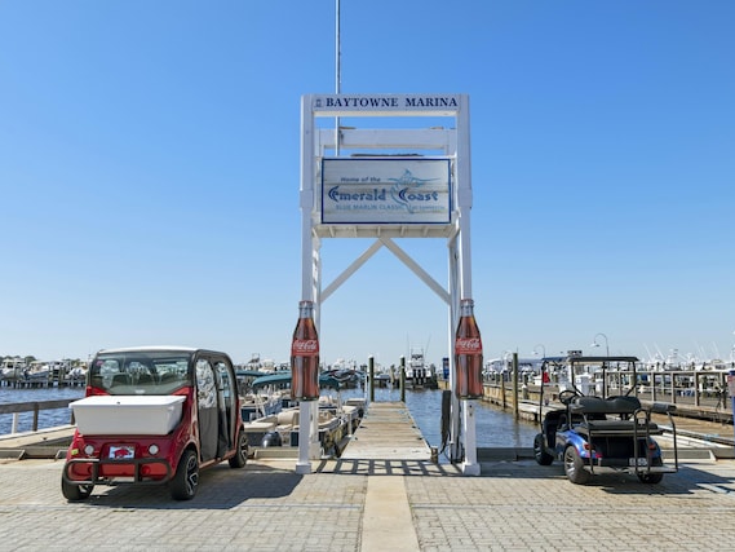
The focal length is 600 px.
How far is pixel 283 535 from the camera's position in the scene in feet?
20.4

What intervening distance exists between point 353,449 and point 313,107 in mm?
7314

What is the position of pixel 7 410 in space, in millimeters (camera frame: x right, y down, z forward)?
(-8467, 3152, 14190)

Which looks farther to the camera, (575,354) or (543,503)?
(575,354)

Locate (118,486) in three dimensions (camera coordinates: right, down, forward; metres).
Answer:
(-3.59, 3.03, 8.69)

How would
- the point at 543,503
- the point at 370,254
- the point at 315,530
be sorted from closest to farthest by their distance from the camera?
the point at 315,530
the point at 543,503
the point at 370,254

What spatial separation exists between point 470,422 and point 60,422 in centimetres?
3432

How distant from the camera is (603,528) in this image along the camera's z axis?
6.51 metres

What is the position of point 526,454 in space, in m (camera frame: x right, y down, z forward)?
(3.04, 3.41, 11.54)

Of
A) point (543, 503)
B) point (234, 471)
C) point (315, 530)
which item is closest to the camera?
point (315, 530)

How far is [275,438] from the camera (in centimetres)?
1668

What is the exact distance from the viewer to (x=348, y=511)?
24.0 feet

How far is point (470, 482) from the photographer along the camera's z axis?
9116 mm

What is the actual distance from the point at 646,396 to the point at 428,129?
27.8 metres

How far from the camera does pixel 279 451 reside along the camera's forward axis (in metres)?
11.6

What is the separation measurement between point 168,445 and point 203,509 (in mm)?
917

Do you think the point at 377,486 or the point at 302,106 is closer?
the point at 377,486

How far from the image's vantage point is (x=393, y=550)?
5.70m

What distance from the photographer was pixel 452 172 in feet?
37.1

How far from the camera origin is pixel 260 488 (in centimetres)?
870

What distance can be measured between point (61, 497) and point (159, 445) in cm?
180

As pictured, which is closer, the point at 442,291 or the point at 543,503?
the point at 543,503

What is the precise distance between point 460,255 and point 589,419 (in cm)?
342
